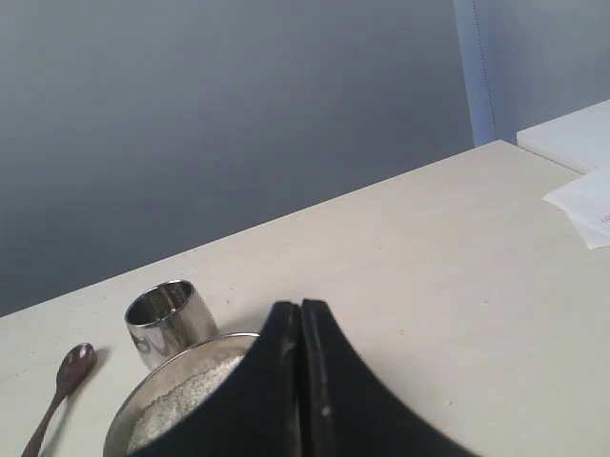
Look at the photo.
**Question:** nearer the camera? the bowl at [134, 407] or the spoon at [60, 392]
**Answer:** the bowl

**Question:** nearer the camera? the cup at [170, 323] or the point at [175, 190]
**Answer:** the cup at [170, 323]

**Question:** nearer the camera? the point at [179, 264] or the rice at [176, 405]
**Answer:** the rice at [176, 405]

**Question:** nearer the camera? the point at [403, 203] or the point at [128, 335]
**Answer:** the point at [128, 335]

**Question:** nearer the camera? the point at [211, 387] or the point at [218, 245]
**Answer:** the point at [211, 387]

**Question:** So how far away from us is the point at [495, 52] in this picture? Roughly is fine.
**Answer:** around 95 cm

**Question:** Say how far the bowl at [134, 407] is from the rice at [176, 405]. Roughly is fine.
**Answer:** around 3 cm

